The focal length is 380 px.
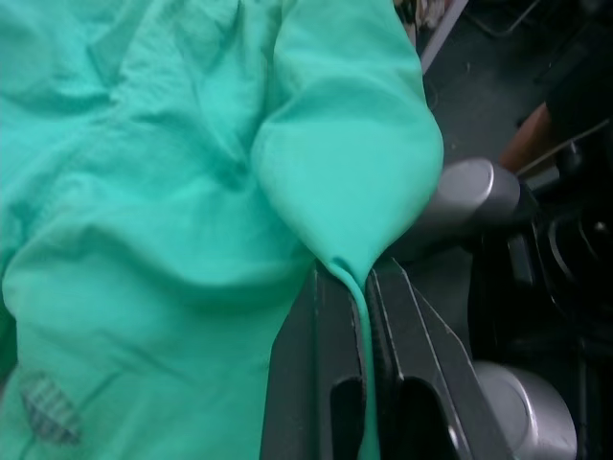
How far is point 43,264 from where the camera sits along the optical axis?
96mm

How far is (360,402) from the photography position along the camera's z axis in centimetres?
6.2

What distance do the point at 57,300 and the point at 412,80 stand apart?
11.8cm

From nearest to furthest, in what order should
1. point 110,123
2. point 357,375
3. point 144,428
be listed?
point 357,375 < point 144,428 < point 110,123

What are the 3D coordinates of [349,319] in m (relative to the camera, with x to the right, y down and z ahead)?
(0.008, 0.016, 0.069)

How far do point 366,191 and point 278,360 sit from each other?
0.161ft

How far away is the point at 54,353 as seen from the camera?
0.089m

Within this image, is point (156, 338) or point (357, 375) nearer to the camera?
point (357, 375)

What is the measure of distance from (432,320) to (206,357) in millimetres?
58

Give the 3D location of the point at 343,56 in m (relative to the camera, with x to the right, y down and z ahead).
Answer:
(0.012, -0.056, 0.122)

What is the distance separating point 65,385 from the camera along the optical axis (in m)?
0.088

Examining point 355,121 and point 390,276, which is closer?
point 390,276

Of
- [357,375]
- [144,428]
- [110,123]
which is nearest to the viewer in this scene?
[357,375]

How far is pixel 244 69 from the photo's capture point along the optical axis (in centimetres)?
14.0

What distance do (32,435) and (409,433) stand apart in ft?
0.282

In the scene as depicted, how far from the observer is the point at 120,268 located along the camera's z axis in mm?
100

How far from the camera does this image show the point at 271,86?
0.425 ft

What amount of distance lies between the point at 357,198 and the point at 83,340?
2.95 inches

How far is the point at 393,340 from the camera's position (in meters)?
0.065

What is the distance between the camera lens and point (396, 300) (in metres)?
0.072

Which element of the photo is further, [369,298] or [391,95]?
[391,95]

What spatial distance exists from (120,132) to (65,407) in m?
0.078

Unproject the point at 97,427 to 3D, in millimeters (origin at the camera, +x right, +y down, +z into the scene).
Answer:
(-49, 46, 86)
